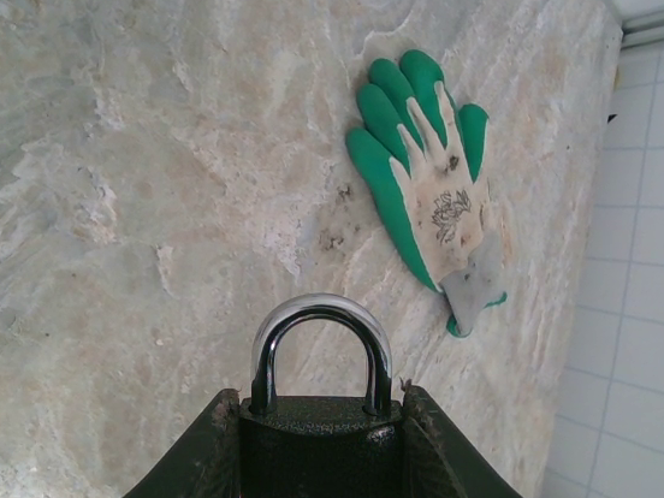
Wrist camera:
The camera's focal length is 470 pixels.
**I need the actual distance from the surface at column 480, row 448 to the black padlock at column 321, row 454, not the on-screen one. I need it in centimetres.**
Best guess: 41.0 centimetres.

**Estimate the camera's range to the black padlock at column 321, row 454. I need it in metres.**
Its depth is about 0.086 metres.

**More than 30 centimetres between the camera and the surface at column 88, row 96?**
No

